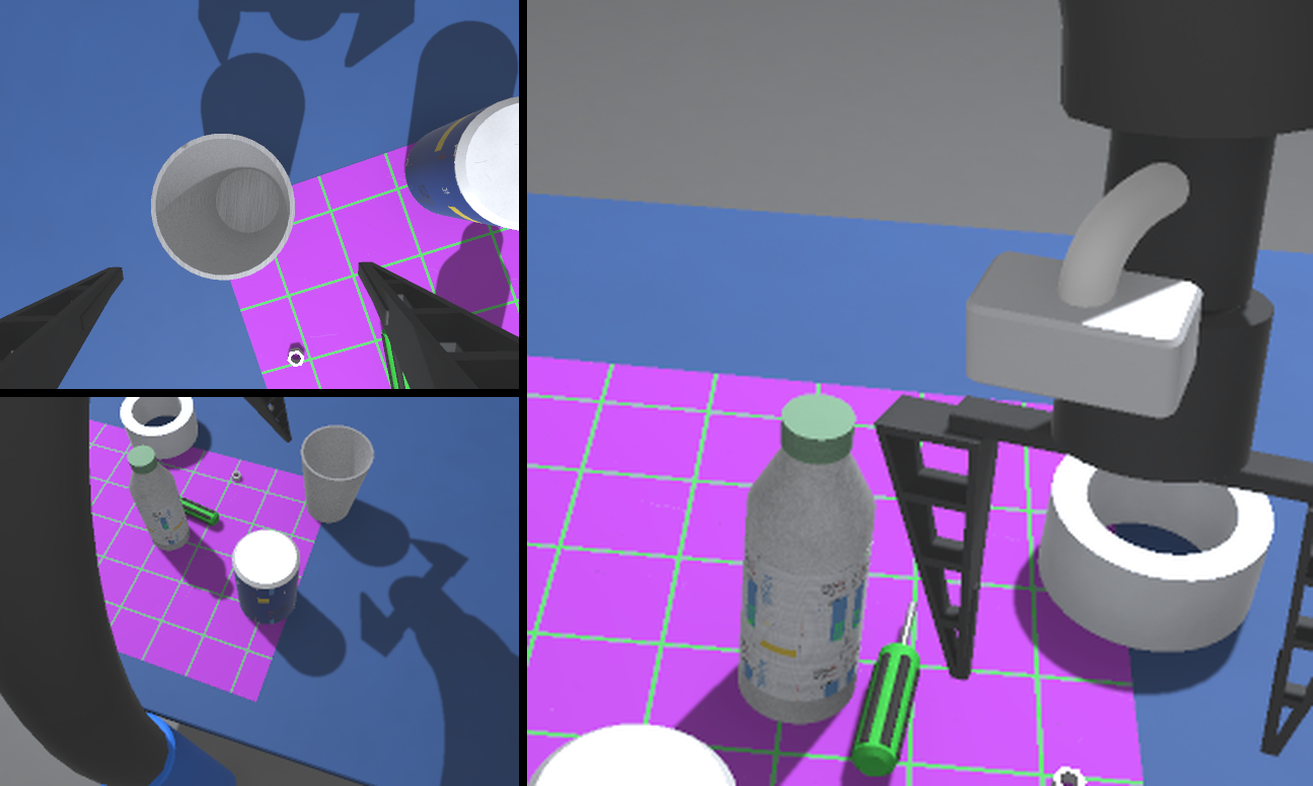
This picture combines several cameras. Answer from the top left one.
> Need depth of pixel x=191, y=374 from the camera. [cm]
33.7 cm.
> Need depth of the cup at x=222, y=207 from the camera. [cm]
32.6 cm.
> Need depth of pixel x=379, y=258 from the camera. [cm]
31.5 cm.
